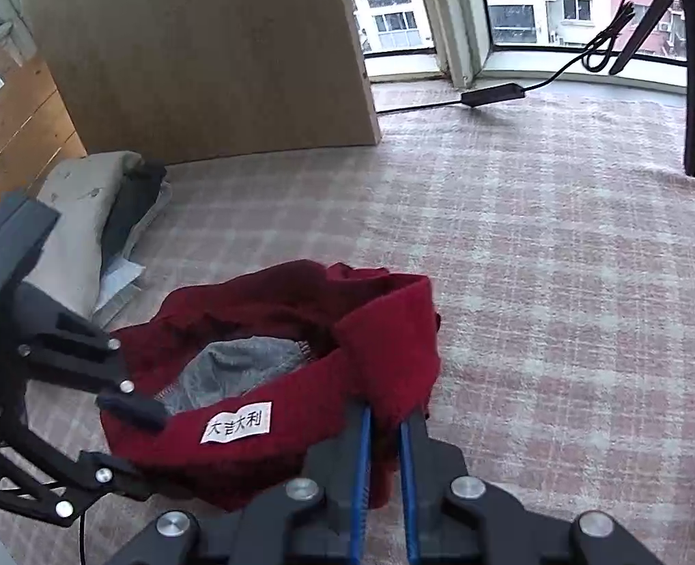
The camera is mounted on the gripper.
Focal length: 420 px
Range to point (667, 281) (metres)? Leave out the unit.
0.232
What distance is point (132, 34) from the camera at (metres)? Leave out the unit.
0.417
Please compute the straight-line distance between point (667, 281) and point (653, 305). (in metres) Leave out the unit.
0.026
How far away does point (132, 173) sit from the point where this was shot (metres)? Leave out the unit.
0.462
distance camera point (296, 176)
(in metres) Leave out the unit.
0.431
